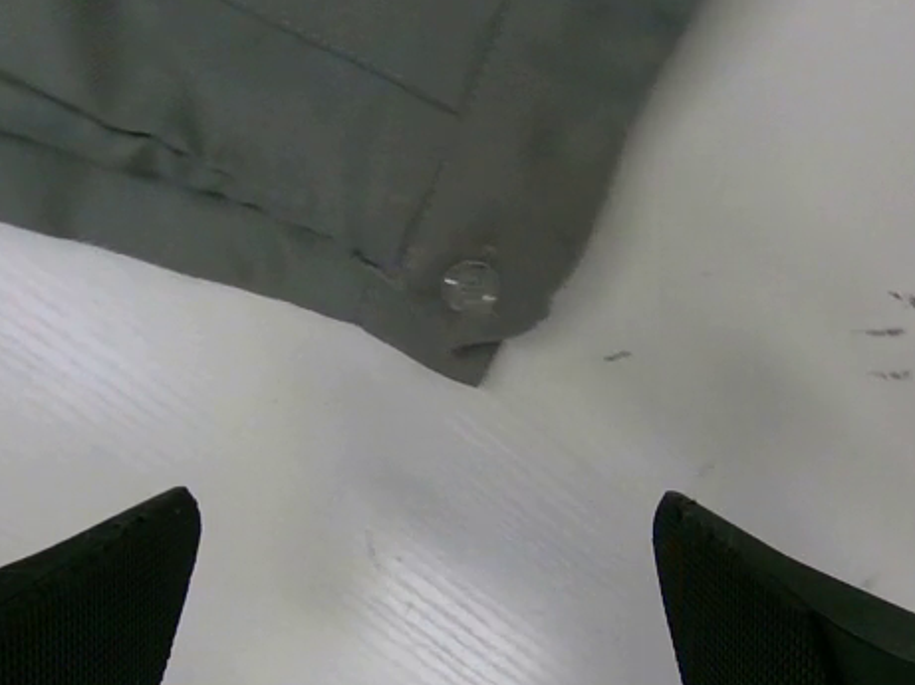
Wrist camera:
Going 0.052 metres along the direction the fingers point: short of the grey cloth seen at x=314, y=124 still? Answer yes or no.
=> Yes.
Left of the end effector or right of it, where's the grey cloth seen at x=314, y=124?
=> Left.
